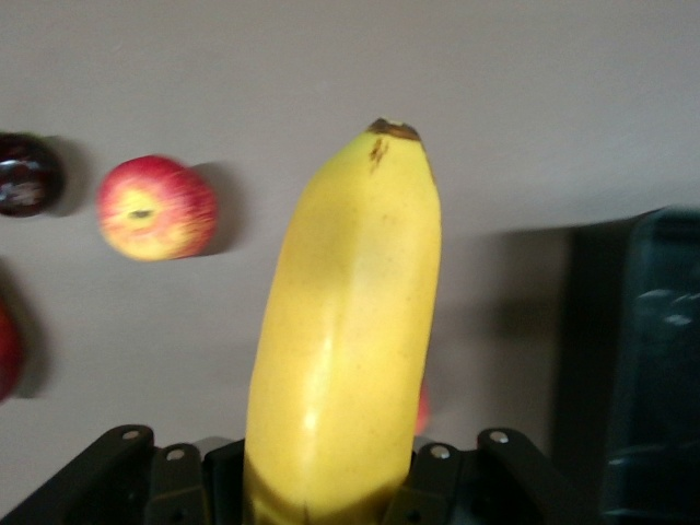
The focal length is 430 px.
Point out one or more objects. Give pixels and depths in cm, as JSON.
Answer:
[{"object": "banana", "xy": [345, 317], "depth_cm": 9.6}]

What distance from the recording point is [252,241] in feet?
1.085

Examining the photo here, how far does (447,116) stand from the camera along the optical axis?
12.10 inches

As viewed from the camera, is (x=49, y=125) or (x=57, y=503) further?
(x=49, y=125)

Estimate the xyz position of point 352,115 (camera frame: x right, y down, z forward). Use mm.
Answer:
(-1, -112, 313)

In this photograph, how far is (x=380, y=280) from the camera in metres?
0.099

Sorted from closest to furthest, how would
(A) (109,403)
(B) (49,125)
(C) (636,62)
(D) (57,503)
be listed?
1. (D) (57,503)
2. (C) (636,62)
3. (B) (49,125)
4. (A) (109,403)

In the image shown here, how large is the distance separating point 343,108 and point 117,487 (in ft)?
0.904

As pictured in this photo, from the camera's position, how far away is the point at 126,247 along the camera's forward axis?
0.276 m

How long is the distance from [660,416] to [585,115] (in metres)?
0.232

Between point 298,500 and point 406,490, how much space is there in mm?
25

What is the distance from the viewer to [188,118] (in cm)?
32.4

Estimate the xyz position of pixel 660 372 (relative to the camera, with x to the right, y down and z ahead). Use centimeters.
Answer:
(23.1, 7.9, 31.6)

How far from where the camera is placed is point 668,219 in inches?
8.80

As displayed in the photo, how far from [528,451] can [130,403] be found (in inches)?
13.58

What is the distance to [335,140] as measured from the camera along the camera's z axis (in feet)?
1.037

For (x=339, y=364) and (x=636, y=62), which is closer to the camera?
(x=339, y=364)

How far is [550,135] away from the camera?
0.303 m
